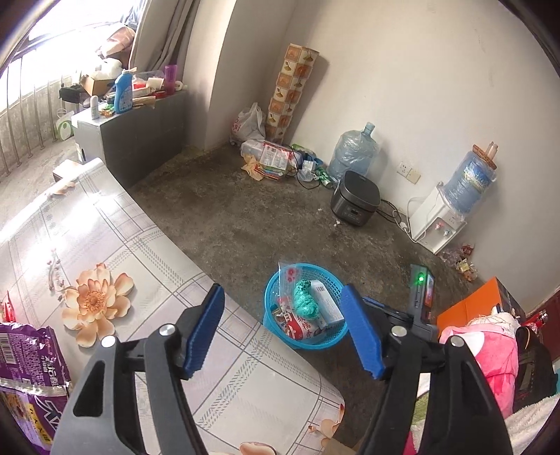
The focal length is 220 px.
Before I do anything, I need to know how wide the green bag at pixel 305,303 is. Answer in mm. 54 mm.
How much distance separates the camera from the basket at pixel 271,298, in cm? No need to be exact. 57 cm.
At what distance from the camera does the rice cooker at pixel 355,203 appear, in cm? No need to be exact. 104 cm.
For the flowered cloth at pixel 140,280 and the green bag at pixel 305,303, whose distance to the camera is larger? The green bag.
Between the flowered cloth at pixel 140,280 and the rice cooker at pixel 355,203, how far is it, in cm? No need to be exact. 101 cm.
